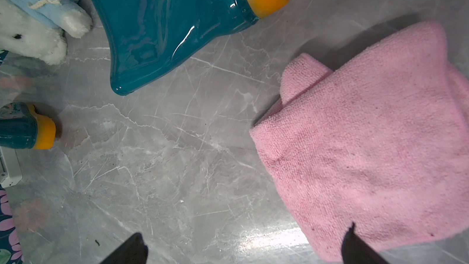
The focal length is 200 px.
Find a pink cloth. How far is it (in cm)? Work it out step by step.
Position in the image: (374, 135)
Endpoints: (360, 53), (411, 244)
Span in the image = sqrt((411 - 360)^2 + (244 - 53)^2) = 198 px
True span ≈ 16.2 cm
Depth = focal length * true span / span in the image = 200 * 16.2 / 198 = 16.4 cm
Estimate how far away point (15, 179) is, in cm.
52.7
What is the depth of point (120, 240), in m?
0.37
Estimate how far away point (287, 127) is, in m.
0.19
